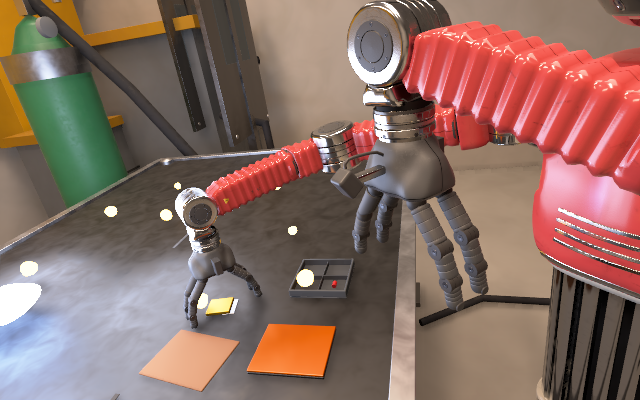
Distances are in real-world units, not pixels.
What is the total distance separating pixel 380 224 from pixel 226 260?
1.418 ft

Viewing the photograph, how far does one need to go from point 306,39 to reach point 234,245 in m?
2.882

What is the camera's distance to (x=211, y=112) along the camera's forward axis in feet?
9.905

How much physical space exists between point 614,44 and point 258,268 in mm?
3500

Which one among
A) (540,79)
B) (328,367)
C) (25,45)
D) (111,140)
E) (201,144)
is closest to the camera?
(540,79)

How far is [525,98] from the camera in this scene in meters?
0.271

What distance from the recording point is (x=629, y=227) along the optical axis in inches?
22.29

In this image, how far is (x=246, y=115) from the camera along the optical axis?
2511 millimetres

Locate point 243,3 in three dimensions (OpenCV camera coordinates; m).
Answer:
(-0.495, -1.272, 2.547)

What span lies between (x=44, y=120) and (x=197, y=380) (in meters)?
2.108

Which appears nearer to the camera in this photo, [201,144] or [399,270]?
[399,270]

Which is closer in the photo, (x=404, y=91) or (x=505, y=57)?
(x=505, y=57)

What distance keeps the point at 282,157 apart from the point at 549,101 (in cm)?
61.8

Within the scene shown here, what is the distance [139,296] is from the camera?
0.977 m

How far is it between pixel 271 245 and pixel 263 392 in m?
0.504

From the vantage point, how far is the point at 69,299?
101.3cm

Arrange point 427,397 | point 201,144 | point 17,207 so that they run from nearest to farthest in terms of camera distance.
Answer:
1. point 427,397
2. point 201,144
3. point 17,207

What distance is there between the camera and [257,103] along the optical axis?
269.0 centimetres

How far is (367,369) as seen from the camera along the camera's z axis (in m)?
0.666

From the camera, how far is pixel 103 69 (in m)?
2.237

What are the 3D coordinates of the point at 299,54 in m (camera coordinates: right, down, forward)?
(-0.189, -1.341, 3.624)

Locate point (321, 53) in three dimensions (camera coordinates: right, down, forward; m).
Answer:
(0.014, -1.333, 3.579)

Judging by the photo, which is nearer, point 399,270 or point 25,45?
point 399,270
